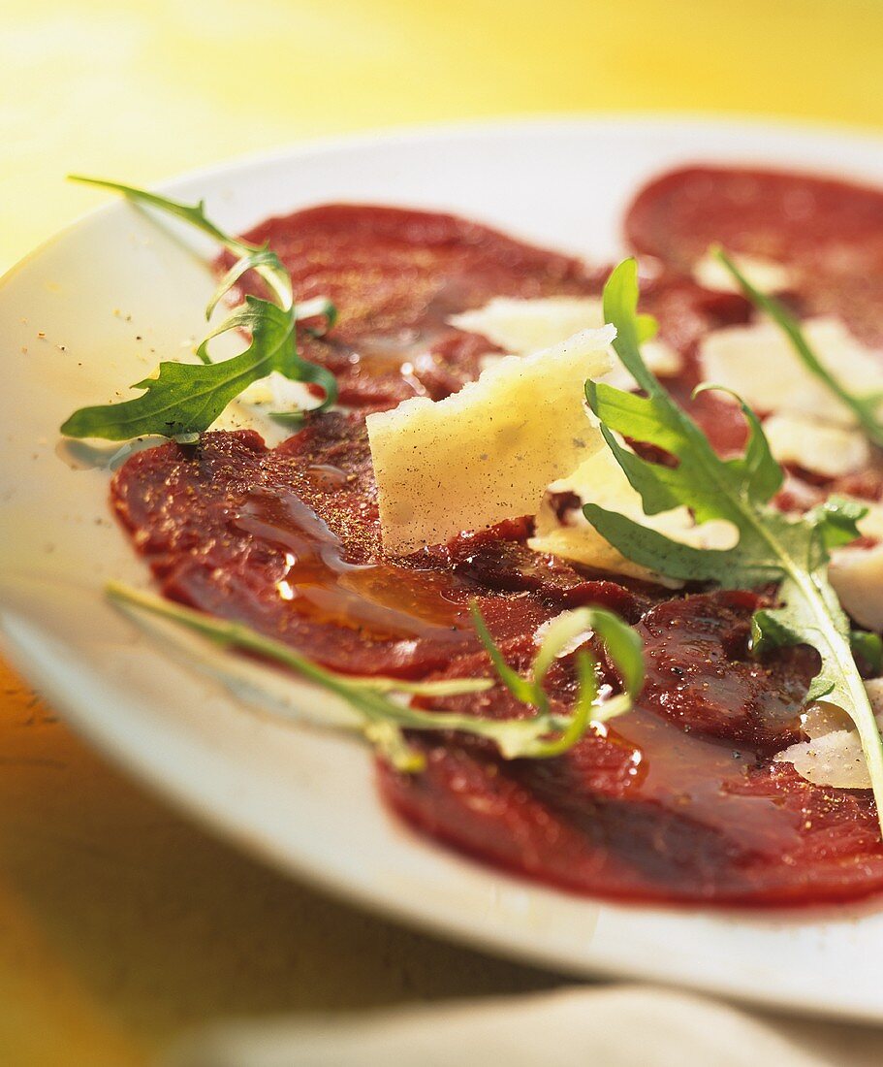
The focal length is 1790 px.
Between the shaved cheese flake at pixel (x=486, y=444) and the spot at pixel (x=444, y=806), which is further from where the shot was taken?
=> the shaved cheese flake at pixel (x=486, y=444)
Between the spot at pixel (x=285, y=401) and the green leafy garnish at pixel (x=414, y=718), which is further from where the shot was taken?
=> the spot at pixel (x=285, y=401)
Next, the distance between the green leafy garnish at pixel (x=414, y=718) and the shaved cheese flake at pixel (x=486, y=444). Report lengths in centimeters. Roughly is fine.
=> 6cm
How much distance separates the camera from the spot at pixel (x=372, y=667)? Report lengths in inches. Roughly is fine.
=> 11in
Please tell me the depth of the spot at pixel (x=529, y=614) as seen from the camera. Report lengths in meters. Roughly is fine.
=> 0.31m
